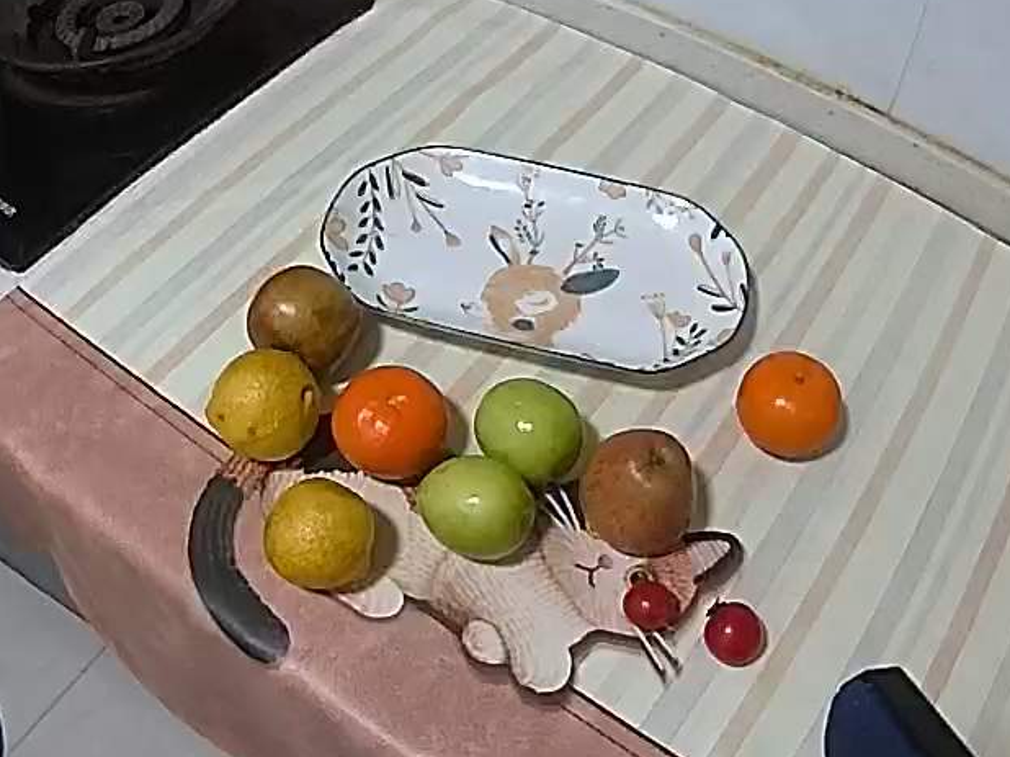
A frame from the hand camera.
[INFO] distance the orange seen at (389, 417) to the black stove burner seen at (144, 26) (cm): 47
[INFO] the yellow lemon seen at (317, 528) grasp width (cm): 6
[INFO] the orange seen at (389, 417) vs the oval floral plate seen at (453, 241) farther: oval floral plate
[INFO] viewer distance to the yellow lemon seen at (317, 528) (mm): 507
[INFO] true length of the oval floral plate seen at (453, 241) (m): 0.28
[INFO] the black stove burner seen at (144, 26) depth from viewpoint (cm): 81
